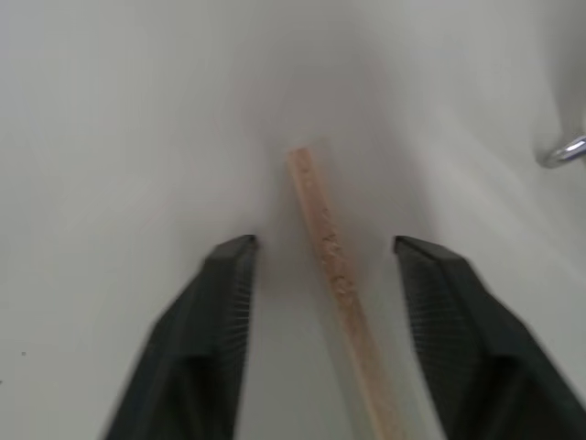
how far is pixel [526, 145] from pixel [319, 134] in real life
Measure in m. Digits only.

0.062

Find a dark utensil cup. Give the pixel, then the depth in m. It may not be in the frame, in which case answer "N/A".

N/A

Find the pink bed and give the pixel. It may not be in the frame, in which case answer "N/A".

N/A

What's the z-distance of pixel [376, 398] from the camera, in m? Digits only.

0.096

